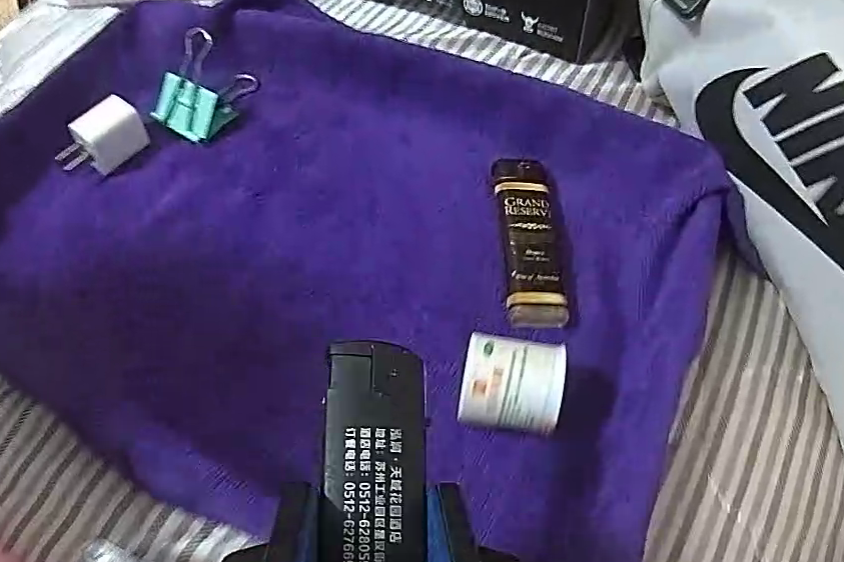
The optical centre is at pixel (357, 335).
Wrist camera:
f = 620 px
Assuming the axes x forward, y right, z down, what is the location of the brown bar in centimeters relative to the camera? -> (23.0, 6.2, -4.0)
What are the coordinates, in centimeters, of the black lighter in a camera-centered frame with axes x forward, y right, z down? -> (11.4, 0.0, 3.4)
How many centimeters is the small white tape roll from the camera along each axis? The axes are x forward, y right, z down; give signed x, y, z. -> (18.6, 4.2, 1.2)
